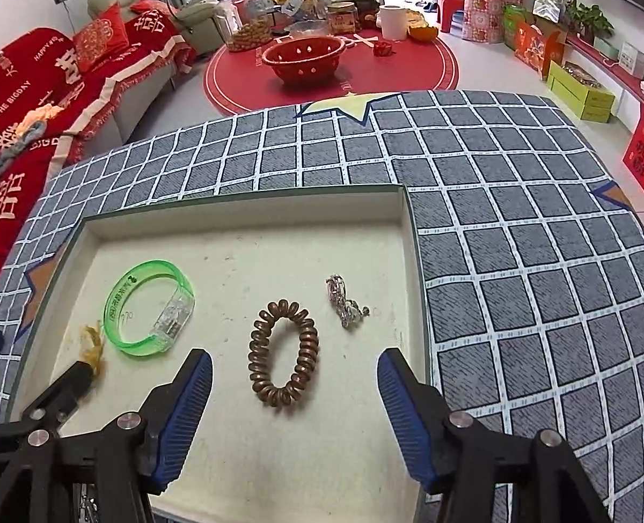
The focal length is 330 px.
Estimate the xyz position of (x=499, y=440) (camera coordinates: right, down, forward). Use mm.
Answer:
(48, 47, 69)

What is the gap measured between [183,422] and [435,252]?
0.189 metres

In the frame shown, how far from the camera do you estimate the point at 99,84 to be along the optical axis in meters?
1.069

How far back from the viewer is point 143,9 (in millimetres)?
1602

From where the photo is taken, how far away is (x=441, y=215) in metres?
0.236

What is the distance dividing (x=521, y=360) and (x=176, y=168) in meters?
0.359

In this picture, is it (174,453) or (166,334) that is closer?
(174,453)

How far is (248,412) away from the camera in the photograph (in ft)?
0.562

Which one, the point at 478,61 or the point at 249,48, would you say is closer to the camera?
the point at 249,48

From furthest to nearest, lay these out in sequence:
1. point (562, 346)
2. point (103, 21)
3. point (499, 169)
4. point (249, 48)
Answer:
point (103, 21) → point (249, 48) → point (499, 169) → point (562, 346)

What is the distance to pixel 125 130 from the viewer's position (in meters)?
1.243

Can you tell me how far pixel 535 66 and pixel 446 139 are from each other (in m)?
1.962

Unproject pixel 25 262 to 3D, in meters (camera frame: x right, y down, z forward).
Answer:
(-0.376, -0.003, 0.295)

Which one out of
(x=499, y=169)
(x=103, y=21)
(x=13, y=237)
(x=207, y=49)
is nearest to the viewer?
(x=499, y=169)

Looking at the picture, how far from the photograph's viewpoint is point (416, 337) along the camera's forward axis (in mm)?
173

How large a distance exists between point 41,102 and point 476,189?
1965 mm

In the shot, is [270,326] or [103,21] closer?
[270,326]

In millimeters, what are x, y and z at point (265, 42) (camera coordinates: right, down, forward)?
(-163, -704, 880)

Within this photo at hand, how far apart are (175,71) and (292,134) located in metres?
2.003

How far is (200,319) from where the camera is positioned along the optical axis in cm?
21.0

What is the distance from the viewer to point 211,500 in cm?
14.2

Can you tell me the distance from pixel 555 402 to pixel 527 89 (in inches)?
71.98

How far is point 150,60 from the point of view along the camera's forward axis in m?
1.347
